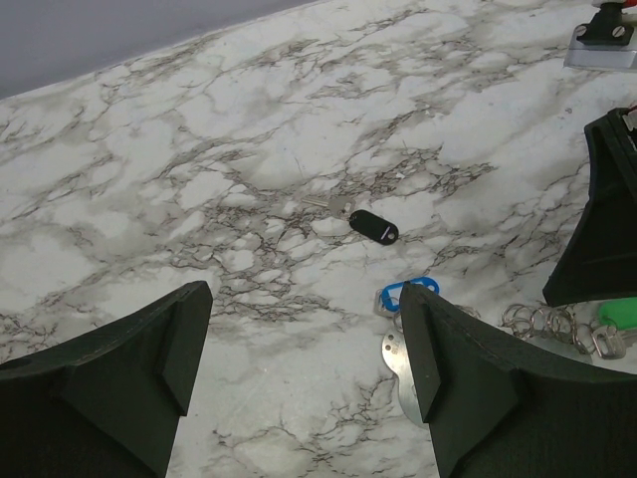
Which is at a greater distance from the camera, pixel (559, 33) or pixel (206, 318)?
Pixel (559, 33).

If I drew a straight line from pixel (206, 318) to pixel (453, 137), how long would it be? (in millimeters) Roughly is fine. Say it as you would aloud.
Three hundred thirty millimetres.

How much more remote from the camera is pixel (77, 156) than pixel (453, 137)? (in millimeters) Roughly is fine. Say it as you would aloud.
Sixty-one millimetres.

